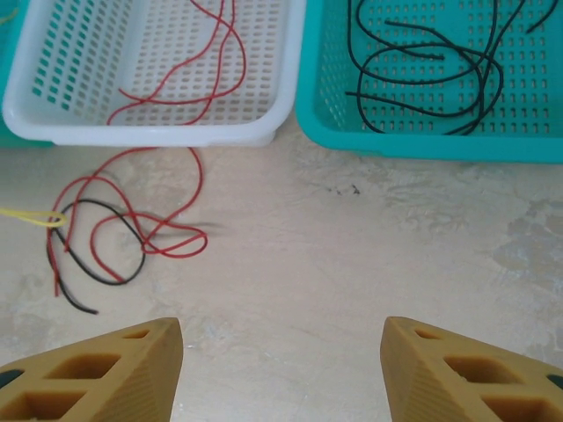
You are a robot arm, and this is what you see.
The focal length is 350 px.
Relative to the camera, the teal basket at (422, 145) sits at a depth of 22.8 centimetres.
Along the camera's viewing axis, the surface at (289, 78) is 25.7 centimetres out.
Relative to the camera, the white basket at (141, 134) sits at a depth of 27.2 centimetres.
